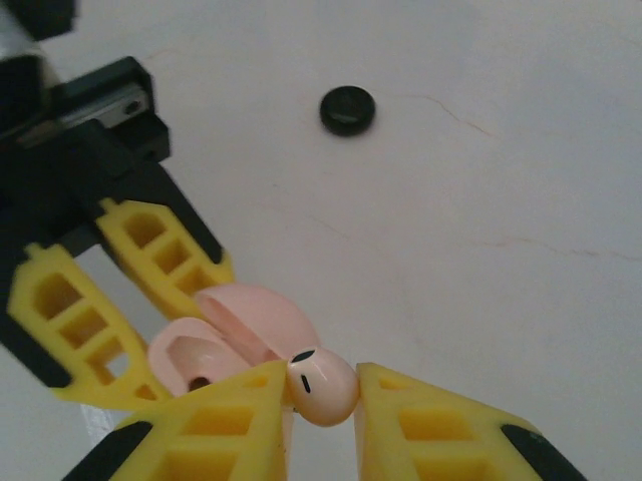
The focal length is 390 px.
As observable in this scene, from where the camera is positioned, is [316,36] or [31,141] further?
[316,36]

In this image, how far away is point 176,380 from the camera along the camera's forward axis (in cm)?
11.1

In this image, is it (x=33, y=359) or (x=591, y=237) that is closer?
(x=33, y=359)

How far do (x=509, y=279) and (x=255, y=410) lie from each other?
9.81 inches

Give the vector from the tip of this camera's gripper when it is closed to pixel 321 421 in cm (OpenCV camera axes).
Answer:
(-0.1, 0.2, -1.6)

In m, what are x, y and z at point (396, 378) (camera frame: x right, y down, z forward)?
(0.016, 0.029, 0.081)

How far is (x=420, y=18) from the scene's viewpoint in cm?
42.2

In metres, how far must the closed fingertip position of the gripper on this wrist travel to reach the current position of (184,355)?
0.04

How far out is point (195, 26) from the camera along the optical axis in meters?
0.42

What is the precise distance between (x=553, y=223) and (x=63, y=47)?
499 millimetres

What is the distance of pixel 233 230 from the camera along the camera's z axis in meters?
0.29

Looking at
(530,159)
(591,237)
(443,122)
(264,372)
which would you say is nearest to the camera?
(264,372)

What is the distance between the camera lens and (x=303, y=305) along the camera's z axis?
0.872 feet

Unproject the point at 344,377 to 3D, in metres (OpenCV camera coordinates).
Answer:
(0.005, 0.027, 0.077)

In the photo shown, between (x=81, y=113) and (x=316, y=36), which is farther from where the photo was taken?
(x=316, y=36)

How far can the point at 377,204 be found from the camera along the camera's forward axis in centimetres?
30.4

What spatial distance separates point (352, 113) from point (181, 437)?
0.31 metres

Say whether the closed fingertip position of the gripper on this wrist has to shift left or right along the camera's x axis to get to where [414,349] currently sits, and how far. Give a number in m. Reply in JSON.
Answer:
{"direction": "right", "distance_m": 0.060}

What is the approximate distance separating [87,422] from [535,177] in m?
0.36

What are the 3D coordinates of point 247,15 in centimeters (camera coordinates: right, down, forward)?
(-7.8, -24.7, 43.1)

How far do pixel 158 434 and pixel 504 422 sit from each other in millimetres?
55

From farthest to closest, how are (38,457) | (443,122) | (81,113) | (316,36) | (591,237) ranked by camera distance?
(316,36), (443,122), (591,237), (38,457), (81,113)

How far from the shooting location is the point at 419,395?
0.07 m

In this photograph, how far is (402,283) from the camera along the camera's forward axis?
272 millimetres

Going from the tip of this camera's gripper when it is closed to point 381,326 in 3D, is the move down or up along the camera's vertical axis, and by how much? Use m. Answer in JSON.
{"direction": "down", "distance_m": 0.023}

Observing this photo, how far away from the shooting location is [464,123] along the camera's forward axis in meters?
0.34

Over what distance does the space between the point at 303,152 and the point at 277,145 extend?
0.94 inches
